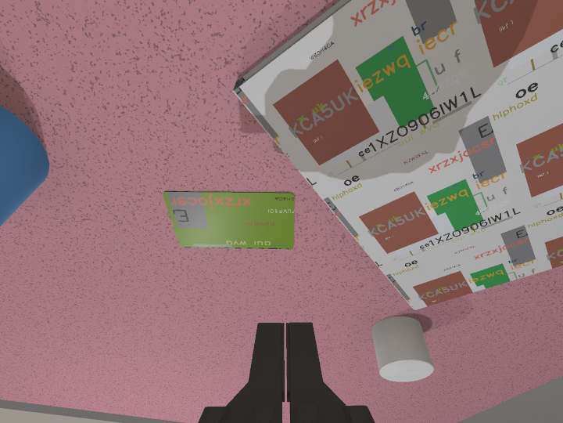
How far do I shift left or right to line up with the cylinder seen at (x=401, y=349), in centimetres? 10.2 centimetres to the right.
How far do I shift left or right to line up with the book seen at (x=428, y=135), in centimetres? 7.3 centimetres to the right.
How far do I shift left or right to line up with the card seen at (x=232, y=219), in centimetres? 3.5 centimetres to the left.
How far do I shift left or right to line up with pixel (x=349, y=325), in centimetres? 6.5 centimetres to the right.
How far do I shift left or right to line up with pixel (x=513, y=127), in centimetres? 11.3 centimetres to the right.
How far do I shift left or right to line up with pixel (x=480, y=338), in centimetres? 19.8 centimetres to the right.
